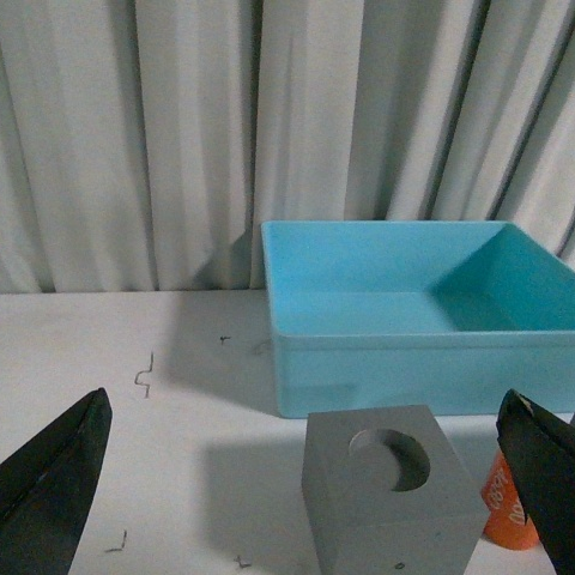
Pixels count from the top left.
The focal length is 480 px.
(1) In the image from the wrist camera, what shift lines the gripper up on the round-recess cube at (389, 498)? A rough figure will do. Use a full sentence.
Solution: The lateral and vertical move bringing the gripper in line with the round-recess cube at (389, 498) is 7 cm to the right and 17 cm down.
(2) Looking at this photo, what's the depth of the round-recess cube at (389, 498)? A rough figure will do. Use a full sentence.
Solution: The picture puts the round-recess cube at (389, 498) at a depth of 28 cm.
